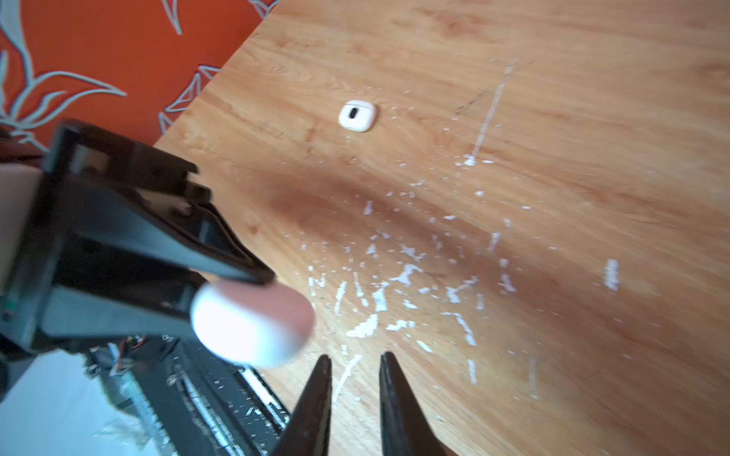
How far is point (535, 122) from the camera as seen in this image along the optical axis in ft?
1.047

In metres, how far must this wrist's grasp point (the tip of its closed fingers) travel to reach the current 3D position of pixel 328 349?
0.214

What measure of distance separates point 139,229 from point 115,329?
40 millimetres

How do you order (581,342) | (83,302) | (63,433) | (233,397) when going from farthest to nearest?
(63,433), (233,397), (581,342), (83,302)

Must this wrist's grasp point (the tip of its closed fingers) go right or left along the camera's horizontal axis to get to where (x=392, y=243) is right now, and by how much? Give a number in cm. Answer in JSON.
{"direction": "right", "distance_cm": 4.5}

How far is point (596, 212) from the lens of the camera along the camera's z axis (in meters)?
0.265

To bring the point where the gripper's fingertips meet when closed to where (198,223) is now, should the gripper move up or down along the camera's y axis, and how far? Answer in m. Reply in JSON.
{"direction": "up", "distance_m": 0.048}

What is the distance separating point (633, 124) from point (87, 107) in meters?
0.837

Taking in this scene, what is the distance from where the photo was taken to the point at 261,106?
0.481m

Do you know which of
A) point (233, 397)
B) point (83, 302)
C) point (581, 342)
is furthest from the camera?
point (233, 397)

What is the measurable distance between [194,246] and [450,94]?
0.380 m

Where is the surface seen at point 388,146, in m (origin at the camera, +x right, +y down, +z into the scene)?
(0.046, -0.100, 0.368)

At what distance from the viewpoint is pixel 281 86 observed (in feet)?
1.591

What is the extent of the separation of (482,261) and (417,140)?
17.5 cm

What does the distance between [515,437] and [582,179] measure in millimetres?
252

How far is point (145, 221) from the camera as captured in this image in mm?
106

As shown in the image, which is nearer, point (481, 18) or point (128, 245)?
point (128, 245)

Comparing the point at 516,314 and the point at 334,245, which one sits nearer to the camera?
the point at 516,314

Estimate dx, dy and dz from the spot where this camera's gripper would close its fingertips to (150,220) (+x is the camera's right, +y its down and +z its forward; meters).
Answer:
(-0.085, -0.050, 0.012)

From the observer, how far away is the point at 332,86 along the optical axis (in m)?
0.447

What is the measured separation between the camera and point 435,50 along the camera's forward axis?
0.410 metres

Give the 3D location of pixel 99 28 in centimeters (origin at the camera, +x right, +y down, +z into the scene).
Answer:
(-44.7, -31.2, 44.4)

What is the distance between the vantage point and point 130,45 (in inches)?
19.03

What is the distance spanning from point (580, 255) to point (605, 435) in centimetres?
14.1

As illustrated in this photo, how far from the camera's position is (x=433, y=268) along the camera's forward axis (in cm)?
28.9

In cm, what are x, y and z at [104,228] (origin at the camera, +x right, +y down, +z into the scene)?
(-10.4, 0.3, 10.5)

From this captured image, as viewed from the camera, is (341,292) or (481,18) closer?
(341,292)
